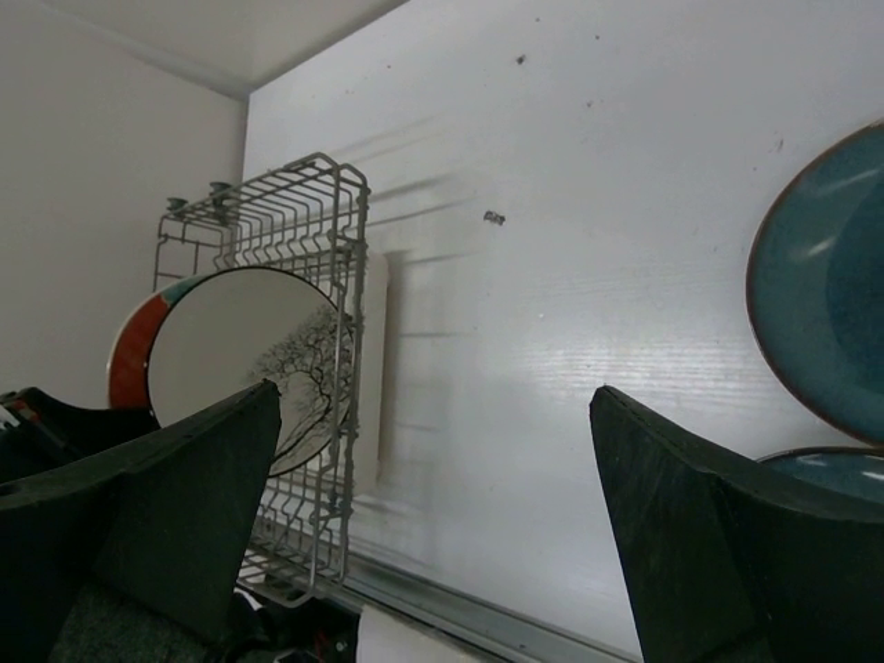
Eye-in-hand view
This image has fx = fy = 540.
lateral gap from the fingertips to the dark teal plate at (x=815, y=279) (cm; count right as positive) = +24.9
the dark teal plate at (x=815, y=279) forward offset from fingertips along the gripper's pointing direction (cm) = 17.9
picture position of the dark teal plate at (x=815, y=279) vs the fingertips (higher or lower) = higher
